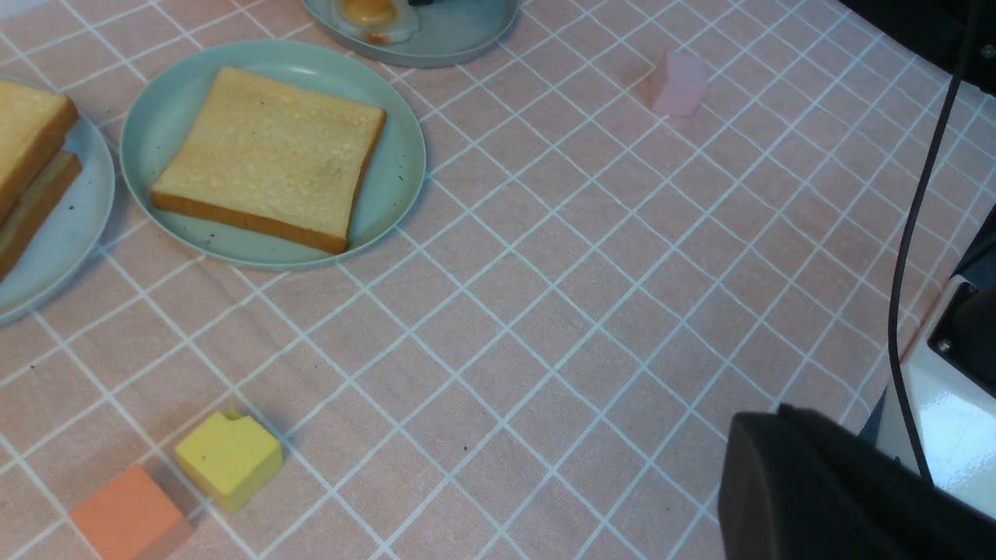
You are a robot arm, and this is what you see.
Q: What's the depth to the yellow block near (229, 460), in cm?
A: Looks like 35.1 cm.
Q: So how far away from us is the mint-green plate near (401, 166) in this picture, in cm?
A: That's 54.0 cm.
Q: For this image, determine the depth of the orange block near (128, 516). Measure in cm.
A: It's 32.8 cm away.
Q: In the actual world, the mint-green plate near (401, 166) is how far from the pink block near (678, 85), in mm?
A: It's about 263 mm.
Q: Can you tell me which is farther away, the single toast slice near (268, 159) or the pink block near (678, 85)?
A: The pink block, by depth.
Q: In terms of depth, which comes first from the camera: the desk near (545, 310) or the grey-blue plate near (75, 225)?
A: The grey-blue plate is closer to the camera.
